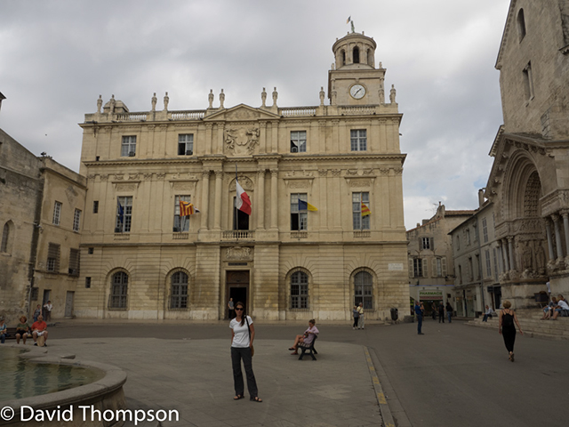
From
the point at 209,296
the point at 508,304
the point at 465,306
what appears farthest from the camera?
the point at 465,306

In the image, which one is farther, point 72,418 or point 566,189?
point 566,189

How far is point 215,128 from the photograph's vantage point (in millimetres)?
35719

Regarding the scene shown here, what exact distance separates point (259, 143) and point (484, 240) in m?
22.5

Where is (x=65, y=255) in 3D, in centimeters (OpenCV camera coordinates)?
(-1623, 313, 3269)

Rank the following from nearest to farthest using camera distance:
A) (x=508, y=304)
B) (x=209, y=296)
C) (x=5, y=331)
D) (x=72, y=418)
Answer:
(x=72, y=418) < (x=508, y=304) < (x=5, y=331) < (x=209, y=296)

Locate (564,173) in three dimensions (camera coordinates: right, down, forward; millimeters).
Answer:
(13026, -1843, 20562)

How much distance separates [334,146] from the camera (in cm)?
3500

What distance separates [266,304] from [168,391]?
24319 mm

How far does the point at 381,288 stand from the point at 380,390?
24.7 meters

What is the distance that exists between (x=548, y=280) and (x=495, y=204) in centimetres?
602

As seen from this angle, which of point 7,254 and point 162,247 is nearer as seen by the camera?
point 7,254

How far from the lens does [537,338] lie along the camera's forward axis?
17.6m

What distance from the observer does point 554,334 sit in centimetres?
1728

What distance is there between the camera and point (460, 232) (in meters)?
48.4

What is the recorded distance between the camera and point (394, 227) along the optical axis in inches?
1303

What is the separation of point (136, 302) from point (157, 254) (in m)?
3.91

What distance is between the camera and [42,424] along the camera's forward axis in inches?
184

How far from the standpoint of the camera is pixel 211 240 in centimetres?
3319

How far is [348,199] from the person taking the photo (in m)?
34.0

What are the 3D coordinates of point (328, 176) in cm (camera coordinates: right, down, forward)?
(344, -288, 3450)

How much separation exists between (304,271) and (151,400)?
1033 inches
